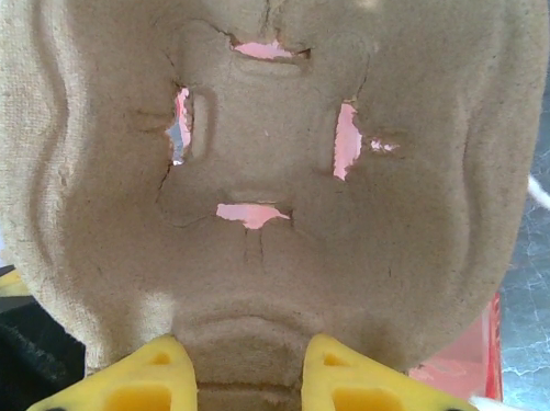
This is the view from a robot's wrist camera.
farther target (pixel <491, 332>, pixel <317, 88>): pixel <491, 332>
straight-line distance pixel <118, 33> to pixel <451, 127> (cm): 7
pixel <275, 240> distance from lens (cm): 11
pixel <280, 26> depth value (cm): 10
